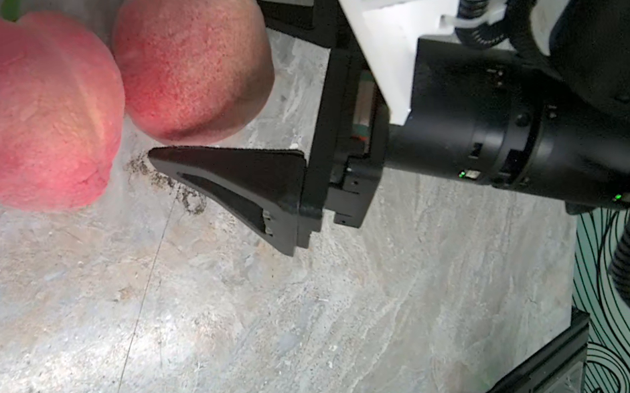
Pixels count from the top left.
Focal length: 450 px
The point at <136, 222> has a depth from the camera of 0.244 m.
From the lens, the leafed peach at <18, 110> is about 0.145 m away.
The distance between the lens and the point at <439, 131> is 0.196 m.
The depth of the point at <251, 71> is 0.205 m.
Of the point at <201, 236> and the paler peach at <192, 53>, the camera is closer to the paler peach at <192, 53>.
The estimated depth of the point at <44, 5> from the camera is 0.193 m.
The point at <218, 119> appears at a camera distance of 0.204 m.
